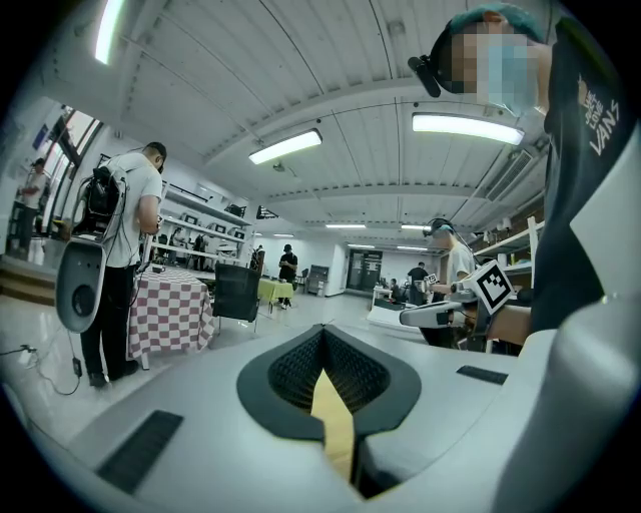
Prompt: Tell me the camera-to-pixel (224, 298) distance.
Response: Roughly 1.47 m from the viewpoint.

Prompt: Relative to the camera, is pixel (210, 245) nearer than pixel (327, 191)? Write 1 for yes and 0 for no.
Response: 1

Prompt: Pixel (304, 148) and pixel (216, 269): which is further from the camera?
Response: pixel (304, 148)

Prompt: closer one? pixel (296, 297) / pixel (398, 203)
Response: Pixel (398, 203) is closer.

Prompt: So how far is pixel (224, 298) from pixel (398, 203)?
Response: Roughly 4.06 m.

